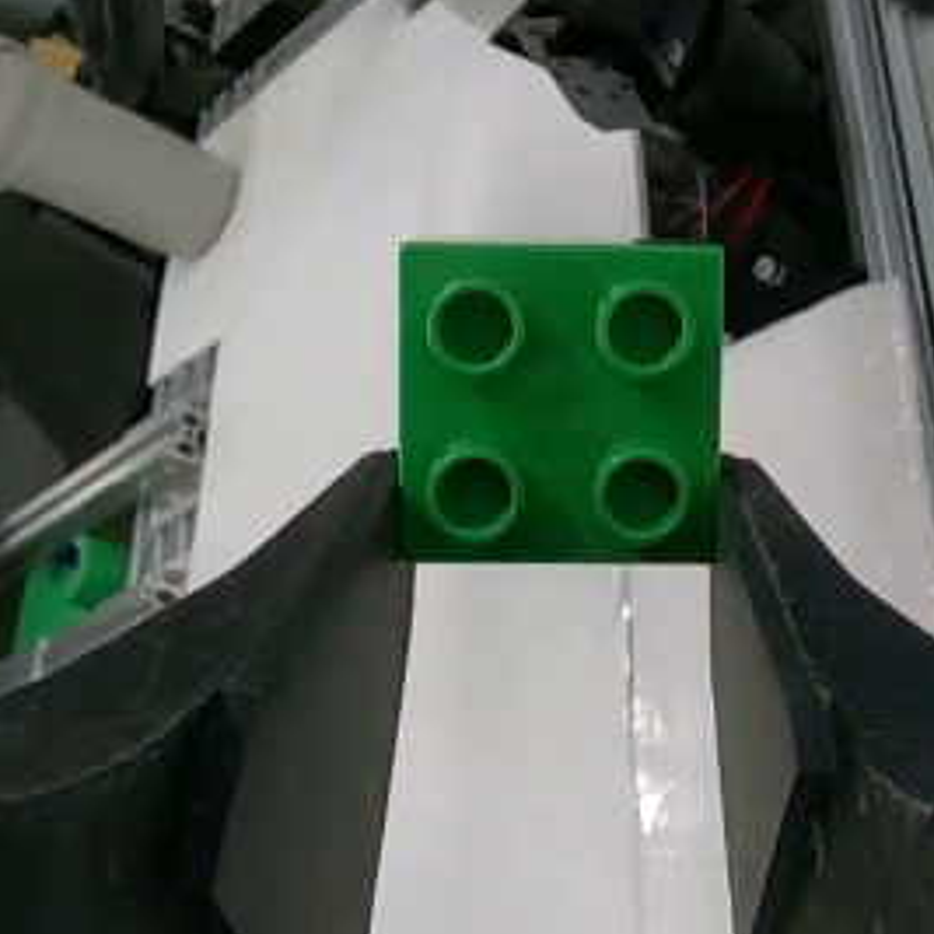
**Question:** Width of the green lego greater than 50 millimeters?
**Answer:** No.

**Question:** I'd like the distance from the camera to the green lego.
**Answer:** About 131 millimeters.

